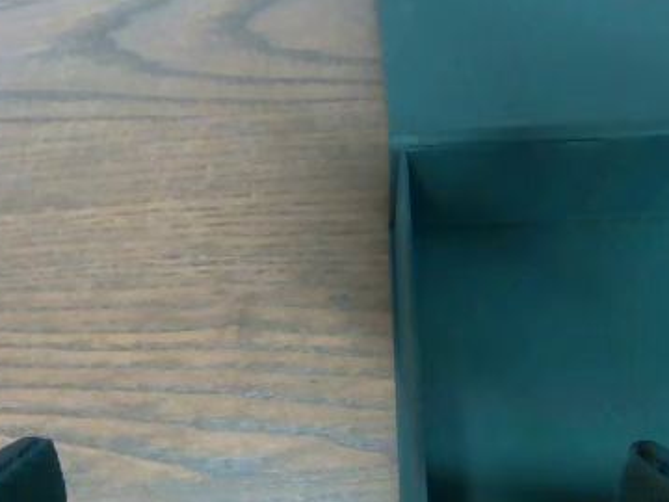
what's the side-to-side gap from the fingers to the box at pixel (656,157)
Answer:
13.4 cm to the right
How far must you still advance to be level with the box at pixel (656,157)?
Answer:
17.1 cm
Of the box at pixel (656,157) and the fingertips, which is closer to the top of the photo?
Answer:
the box at pixel (656,157)
